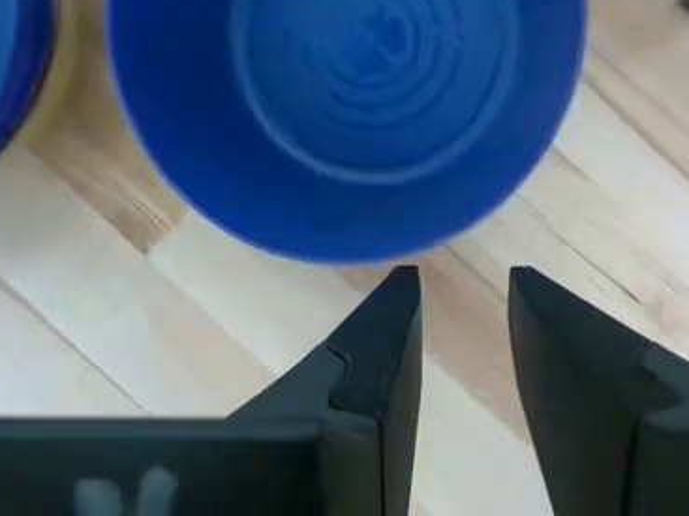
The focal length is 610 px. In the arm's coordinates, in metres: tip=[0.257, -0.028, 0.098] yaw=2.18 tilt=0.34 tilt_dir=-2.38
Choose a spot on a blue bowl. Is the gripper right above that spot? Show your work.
Blue bowl: at (352, 6)
Where the gripper would land: (452, 226)
Offset right in the image ≈ -0.032 m
Offset up in the image ≈ 0.070 m
Image right, in the arm's axes = (cos(yaw), sin(yaw)) = (cos(2.18), sin(2.18)) = (-0.572, 0.820)
Image up, in the arm's axes = (-sin(yaw), cos(yaw)) = (-0.820, -0.572)
Move = offset right * image right + offset up * image up = -0.032 * (-0.572, 0.820) + 0.070 * (-0.820, -0.572) = (-0.039, -0.066) m
New position = tip + move = (0.257, -0.028) + (-0.039, -0.066) = (0.218, -0.094) m
Length of the move = sqrt((-0.039)^2 + (-0.066)^2) = 0.077 m
Lined up (within 0.02 m)? 0.077 >= 0.02, so no
